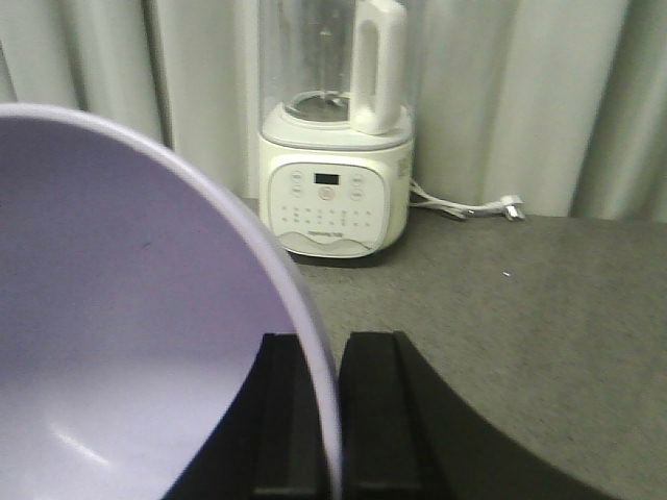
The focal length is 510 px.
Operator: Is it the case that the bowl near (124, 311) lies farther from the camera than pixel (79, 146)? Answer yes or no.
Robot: Yes
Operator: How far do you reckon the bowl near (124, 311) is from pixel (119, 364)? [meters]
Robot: ~0.017 meters
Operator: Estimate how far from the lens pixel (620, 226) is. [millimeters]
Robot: ~782 millimeters
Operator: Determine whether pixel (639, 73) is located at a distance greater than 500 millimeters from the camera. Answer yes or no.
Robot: Yes
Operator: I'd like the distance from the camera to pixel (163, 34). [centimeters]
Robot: ~73.8 centimeters
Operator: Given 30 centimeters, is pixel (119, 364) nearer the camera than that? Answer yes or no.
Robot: Yes
